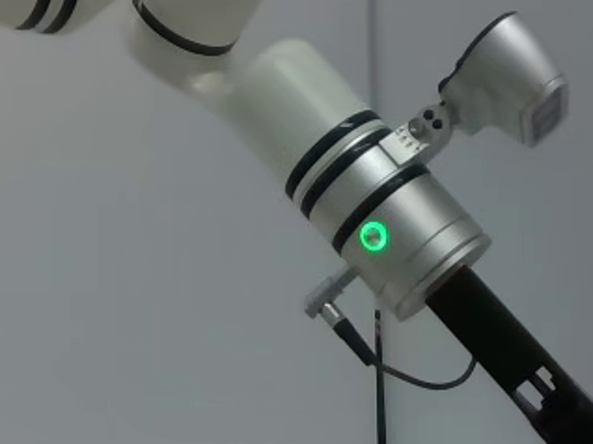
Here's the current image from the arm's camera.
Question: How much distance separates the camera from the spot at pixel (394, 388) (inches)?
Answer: 40.9

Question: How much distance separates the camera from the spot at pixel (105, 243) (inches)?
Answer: 36.2

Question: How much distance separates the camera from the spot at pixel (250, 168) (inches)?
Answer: 38.8

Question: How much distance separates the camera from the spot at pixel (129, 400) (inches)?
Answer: 36.5

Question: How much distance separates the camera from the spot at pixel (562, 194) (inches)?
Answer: 32.8

